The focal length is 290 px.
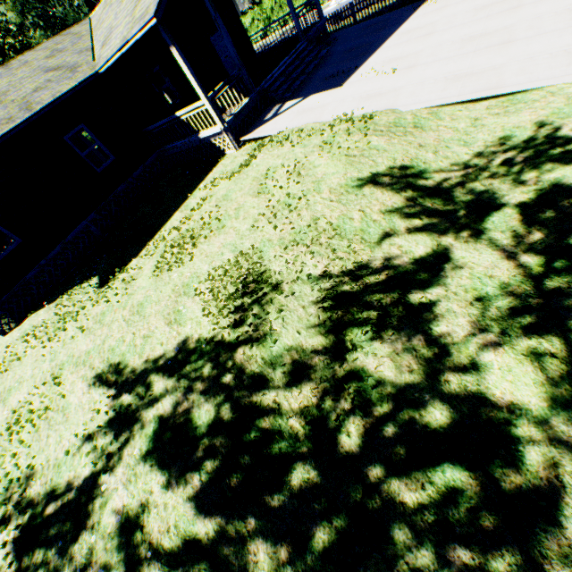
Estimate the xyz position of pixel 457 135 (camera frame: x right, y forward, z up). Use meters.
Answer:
(3.97, 6.63, 3.49)

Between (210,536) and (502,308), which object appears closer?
(210,536)

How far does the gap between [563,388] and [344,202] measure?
178 inches

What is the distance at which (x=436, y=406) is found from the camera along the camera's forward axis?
3604mm

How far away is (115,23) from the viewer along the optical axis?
11000 mm

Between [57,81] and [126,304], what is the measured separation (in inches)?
390

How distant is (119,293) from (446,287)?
26.3 ft

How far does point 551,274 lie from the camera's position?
3959mm

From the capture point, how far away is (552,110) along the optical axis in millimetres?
5844

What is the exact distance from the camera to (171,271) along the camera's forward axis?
24.2ft

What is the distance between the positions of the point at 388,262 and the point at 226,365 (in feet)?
11.0

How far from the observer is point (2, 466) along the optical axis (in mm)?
5691

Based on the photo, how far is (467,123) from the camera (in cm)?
676

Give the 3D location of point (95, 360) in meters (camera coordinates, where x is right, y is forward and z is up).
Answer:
(-4.33, 6.50, -1.70)

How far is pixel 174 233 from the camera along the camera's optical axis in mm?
8945

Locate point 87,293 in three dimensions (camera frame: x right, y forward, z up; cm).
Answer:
(-638, 917, -24)

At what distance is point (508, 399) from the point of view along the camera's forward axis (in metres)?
3.35

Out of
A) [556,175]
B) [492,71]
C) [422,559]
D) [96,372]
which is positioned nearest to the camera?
[422,559]

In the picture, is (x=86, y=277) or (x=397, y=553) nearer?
(x=397, y=553)

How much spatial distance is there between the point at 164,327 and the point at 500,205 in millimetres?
6910

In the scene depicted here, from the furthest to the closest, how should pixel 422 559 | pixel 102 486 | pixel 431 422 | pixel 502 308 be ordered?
pixel 102 486
pixel 502 308
pixel 431 422
pixel 422 559

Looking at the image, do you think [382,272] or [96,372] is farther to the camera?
[96,372]

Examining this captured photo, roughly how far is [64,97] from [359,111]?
33.8 ft
